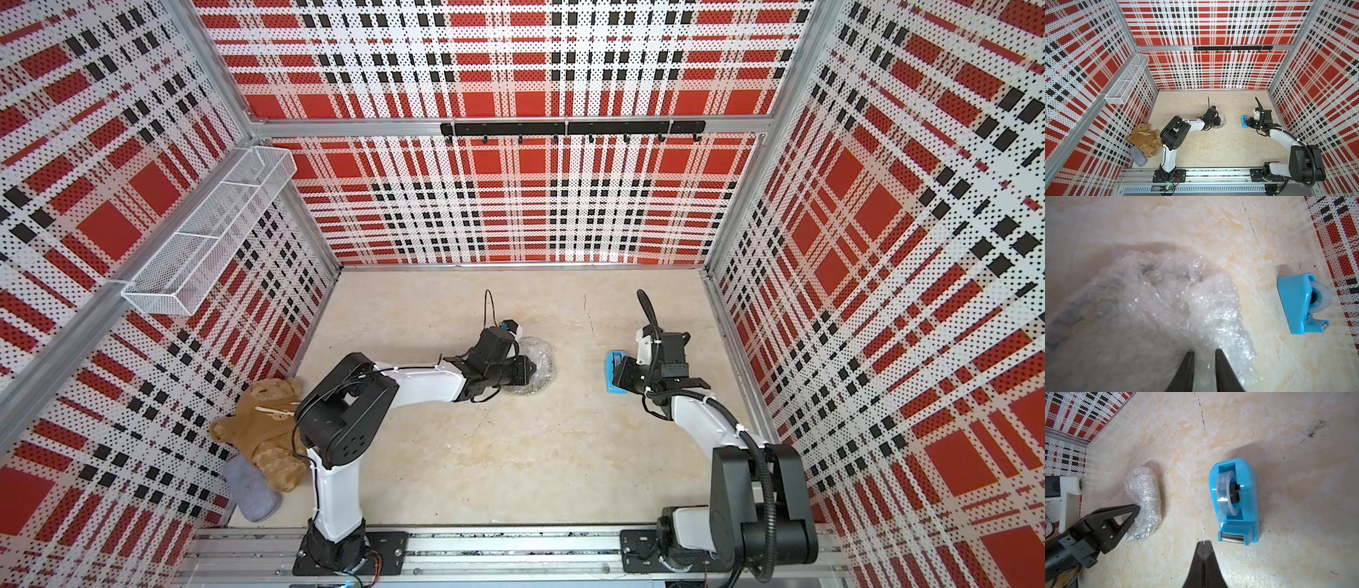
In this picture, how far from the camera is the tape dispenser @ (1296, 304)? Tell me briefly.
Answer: About 0.19 m from the camera.
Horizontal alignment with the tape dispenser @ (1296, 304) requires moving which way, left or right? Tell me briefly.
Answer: Right, that's it.
